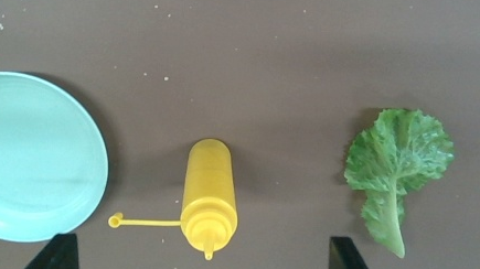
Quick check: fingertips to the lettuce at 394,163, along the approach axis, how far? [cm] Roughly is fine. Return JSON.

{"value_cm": 30}

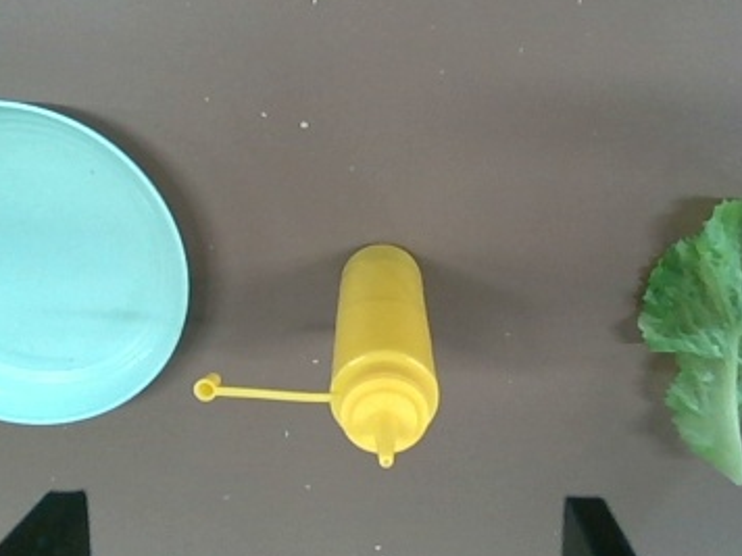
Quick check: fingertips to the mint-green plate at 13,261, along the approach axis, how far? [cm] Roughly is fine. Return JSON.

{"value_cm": 31}

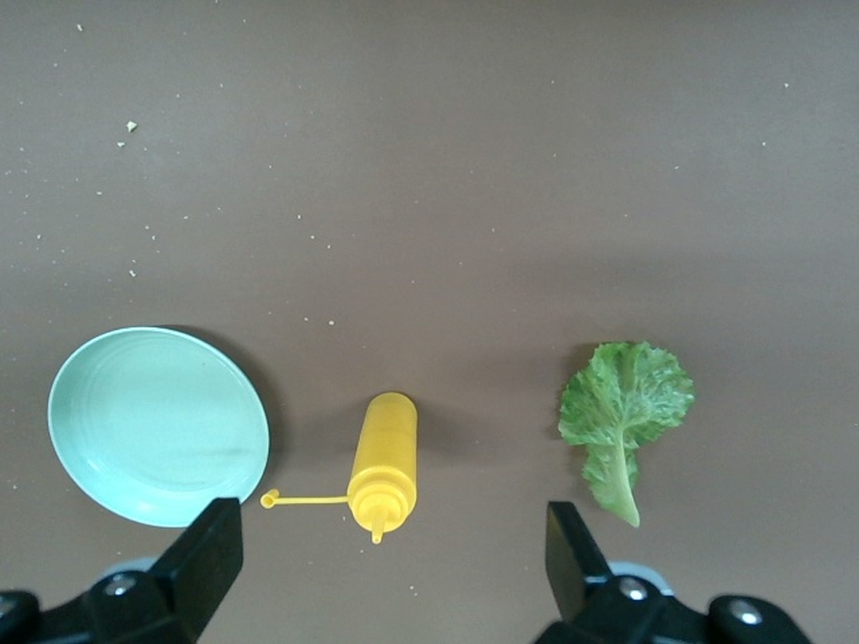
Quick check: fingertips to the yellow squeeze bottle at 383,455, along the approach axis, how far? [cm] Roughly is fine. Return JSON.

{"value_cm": 20}

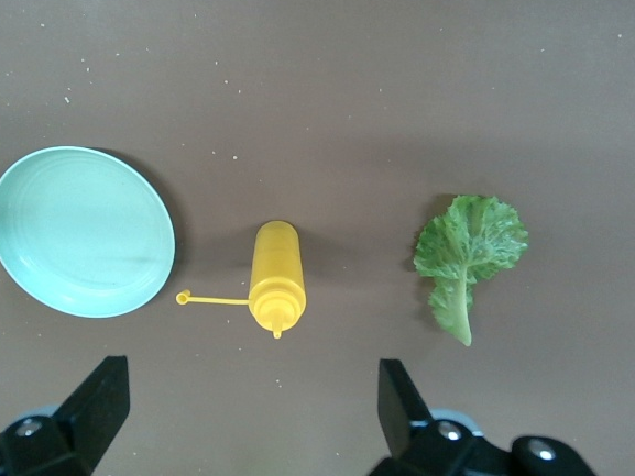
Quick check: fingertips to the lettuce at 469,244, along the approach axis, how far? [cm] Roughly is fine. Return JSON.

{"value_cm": 29}

